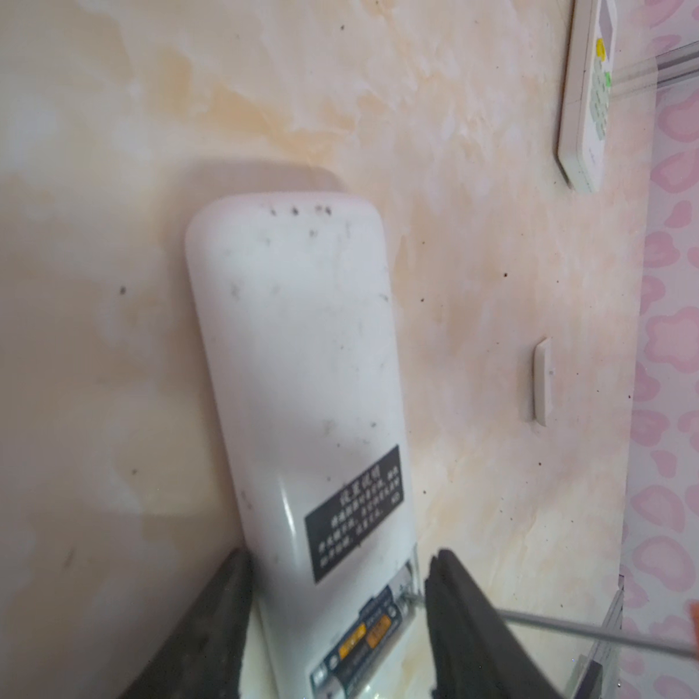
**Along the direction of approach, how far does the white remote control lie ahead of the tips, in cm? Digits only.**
20.9

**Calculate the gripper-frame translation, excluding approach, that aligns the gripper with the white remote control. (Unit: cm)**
15.5 right and 9.6 up

